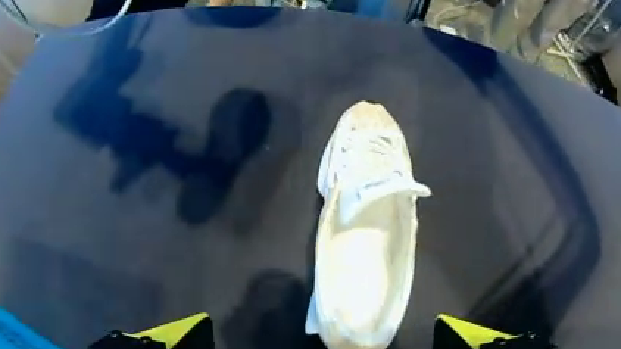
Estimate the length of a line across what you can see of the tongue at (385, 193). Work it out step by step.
Actual span ≈ 6.4 cm
Edges: (338, 210), (416, 182)
Span in the image = sqrt((416 - 338)^2 + (210 - 182)^2) = 83 px
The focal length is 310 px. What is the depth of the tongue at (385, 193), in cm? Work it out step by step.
Distance = focal length * actual span / span in the image = 310 * 6.4 / 83 = 23.9 cm
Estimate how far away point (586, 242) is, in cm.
37.4
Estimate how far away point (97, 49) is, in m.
0.460
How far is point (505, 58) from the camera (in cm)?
48.3
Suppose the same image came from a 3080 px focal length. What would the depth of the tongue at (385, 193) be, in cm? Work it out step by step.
Distance = focal length * actual span / span in the image = 3080 * 6.4 / 83 = 237.5 cm
